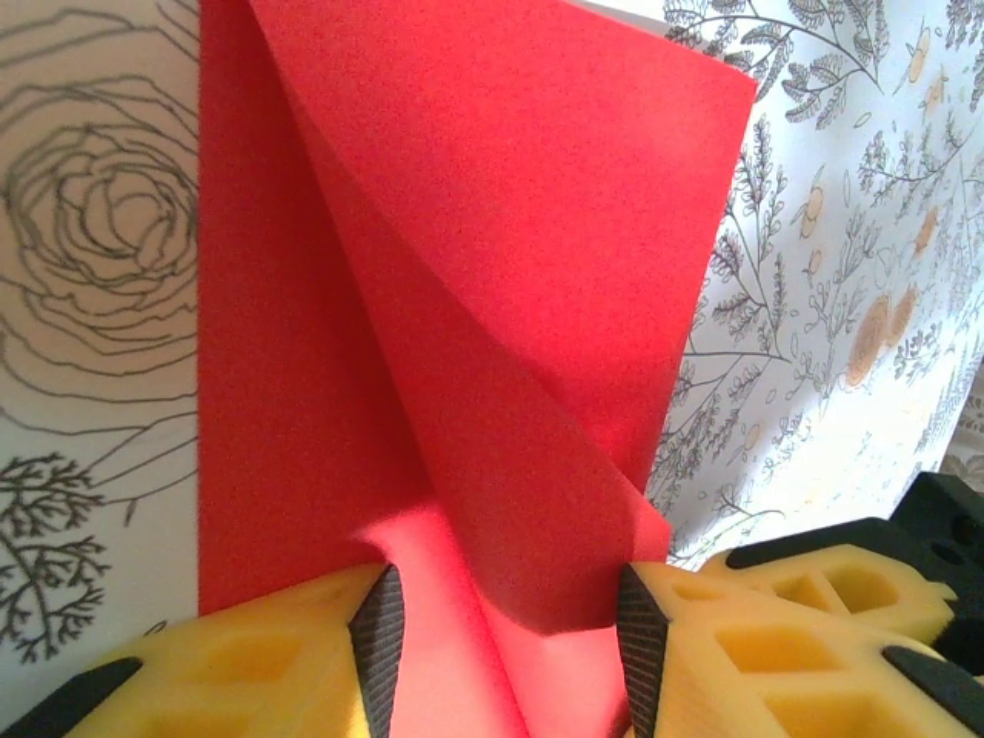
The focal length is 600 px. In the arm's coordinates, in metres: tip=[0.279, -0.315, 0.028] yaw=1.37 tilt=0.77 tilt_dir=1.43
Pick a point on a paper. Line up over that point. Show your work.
Paper: pixel (508, 231)
Going straight down, the gripper lands at: (508, 589)
Offset right in the picture ≈ 0.011 m
Offset up in the picture ≈ 0.053 m
Picture right, in the arm's axes = (cos(yaw), sin(yaw)) = (cos(1.37), sin(1.37)) = (0.199, 0.980)
Picture up, in the arm's axes = (-sin(yaw), cos(yaw)) = (-0.980, 0.199)
Move = offset right × picture right + offset up × picture up = 0.011 × (0.199, 0.980) + 0.053 × (-0.980, 0.199) = (-0.050, 0.021) m
New position = tip + move = (0.279, -0.315) + (-0.050, 0.021) = (0.229, -0.294) m
Distance to move = √((-0.050)² + 0.021²) = 0.054 m
Lined up before the move (within 0.02 m)? 0.054 ≥ 0.02, so no
